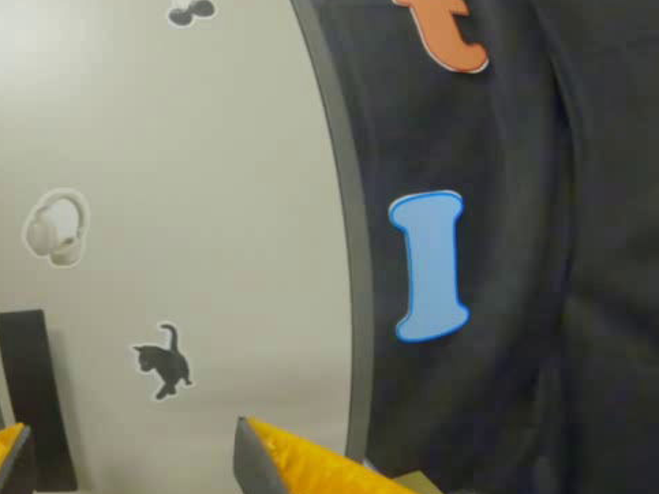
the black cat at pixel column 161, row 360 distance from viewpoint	266 mm
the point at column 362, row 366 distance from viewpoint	314 mm
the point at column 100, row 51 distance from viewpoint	244 mm
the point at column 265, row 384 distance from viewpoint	293 mm
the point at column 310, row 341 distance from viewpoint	302 mm
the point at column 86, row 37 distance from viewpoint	240 mm
